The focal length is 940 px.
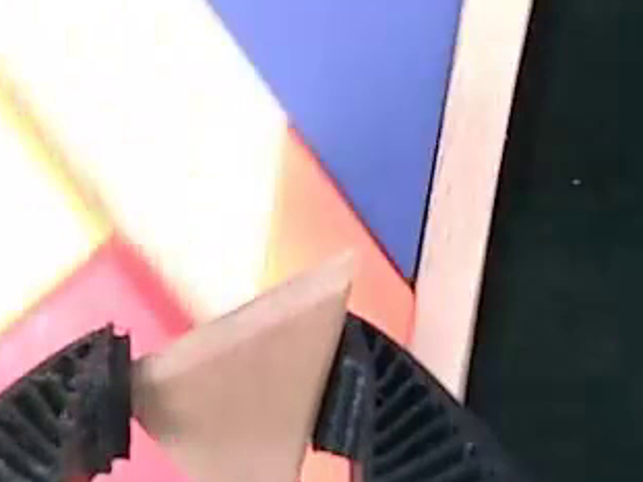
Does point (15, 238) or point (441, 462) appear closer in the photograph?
point (441, 462)

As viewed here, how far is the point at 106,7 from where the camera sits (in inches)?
6.00

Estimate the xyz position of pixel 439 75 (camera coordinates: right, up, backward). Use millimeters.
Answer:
(18, 25, -143)

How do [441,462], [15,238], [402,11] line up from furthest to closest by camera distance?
[15,238]
[402,11]
[441,462]

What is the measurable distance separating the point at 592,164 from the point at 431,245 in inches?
1.08

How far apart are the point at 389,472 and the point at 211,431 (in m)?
0.029

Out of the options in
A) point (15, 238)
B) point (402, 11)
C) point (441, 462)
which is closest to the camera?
point (441, 462)

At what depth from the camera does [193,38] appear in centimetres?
15.2

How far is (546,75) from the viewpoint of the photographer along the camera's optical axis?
0.484 feet

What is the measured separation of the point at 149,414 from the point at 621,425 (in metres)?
0.081

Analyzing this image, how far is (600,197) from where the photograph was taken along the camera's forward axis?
5.93 inches

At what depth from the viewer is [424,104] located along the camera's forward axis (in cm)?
14.4

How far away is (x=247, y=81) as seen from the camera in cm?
15.3

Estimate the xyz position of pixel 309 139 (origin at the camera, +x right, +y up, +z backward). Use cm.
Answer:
(-0.2, 1.6, -14.9)

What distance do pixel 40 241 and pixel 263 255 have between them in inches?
1.56

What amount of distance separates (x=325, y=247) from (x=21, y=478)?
0.226ft

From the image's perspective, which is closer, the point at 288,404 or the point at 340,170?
the point at 288,404

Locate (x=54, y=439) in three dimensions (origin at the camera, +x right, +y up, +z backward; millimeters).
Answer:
(-30, -22, -103)

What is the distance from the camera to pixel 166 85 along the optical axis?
15.4 cm

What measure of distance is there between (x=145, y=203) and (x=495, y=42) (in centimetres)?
6.3

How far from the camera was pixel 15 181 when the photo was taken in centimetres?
16.0

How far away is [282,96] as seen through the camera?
149 mm
